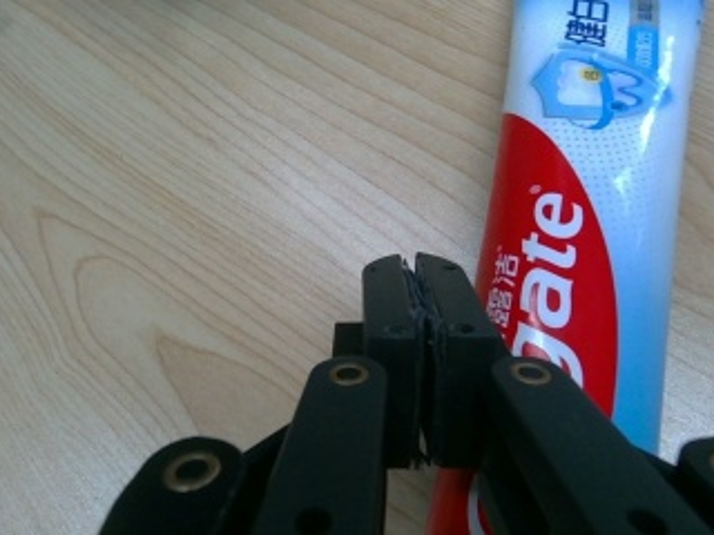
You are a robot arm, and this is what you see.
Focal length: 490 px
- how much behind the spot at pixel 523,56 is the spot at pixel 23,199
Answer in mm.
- approximately 47 millimeters
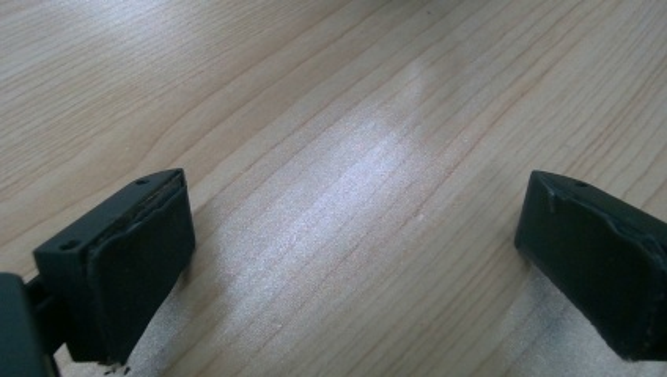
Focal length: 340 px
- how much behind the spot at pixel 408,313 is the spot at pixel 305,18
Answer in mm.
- approximately 41 millimeters
